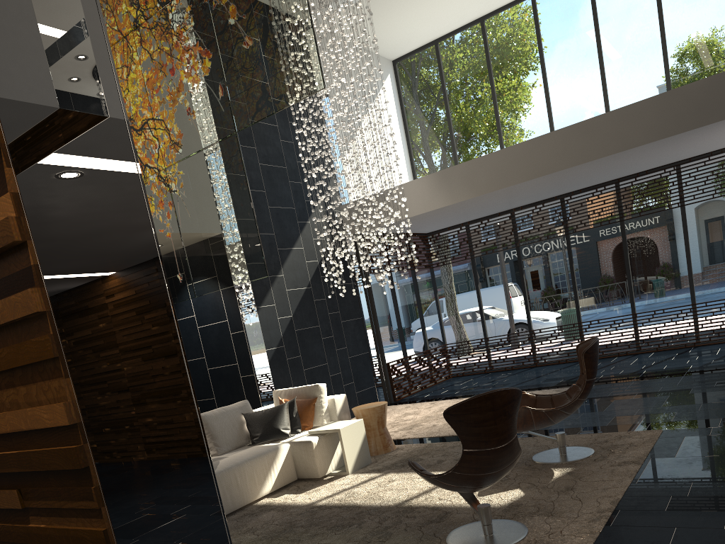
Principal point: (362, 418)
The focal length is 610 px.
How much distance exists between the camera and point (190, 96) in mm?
2495

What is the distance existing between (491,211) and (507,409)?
808 cm

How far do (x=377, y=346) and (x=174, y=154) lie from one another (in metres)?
7.53

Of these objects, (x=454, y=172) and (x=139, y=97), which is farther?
(x=454, y=172)

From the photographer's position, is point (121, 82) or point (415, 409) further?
point (415, 409)

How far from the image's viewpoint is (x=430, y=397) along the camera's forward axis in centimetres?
1001

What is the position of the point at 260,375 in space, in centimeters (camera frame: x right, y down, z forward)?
(-130, -56, 783)

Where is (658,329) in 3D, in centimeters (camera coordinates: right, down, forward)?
(477, -144, 983)

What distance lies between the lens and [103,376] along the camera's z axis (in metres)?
1.33

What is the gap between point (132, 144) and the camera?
1.43m

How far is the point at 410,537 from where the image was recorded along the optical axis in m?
3.89

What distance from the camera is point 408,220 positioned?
8.06m

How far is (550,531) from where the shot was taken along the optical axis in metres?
3.54

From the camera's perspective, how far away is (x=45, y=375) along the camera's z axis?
130 centimetres

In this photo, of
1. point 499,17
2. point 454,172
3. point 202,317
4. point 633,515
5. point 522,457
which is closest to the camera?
point 633,515

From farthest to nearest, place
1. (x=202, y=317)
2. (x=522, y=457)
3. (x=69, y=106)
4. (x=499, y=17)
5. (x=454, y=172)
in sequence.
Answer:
1. (x=499, y=17)
2. (x=454, y=172)
3. (x=202, y=317)
4. (x=522, y=457)
5. (x=69, y=106)

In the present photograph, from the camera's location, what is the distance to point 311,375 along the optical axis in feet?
28.4

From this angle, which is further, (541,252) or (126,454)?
(541,252)

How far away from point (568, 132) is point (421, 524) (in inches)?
240

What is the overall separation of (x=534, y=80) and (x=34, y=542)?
10899mm

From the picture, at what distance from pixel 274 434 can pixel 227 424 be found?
0.47 m

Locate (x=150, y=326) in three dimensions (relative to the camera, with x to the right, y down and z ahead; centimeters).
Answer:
(-50, -22, 143)

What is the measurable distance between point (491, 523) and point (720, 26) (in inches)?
348
